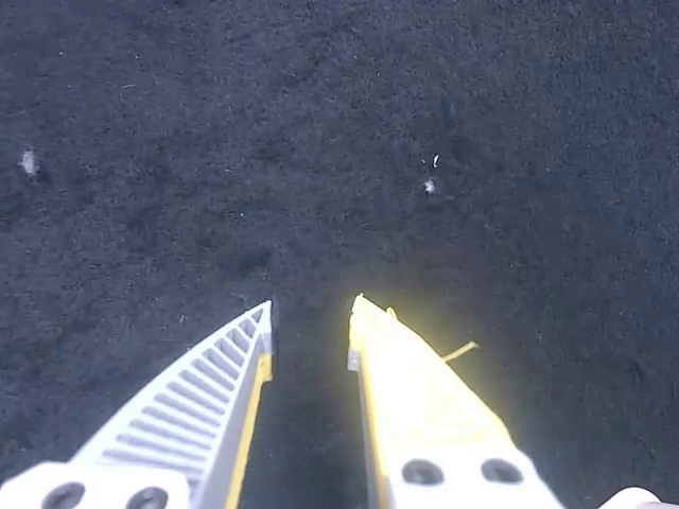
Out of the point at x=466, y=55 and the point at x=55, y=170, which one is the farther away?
the point at x=466, y=55
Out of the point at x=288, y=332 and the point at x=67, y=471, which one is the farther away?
the point at x=288, y=332
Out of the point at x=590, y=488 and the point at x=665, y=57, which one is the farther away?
the point at x=665, y=57
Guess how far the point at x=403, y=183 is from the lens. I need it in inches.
8.9 inches
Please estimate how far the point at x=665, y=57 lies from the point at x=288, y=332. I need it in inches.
12.3 inches
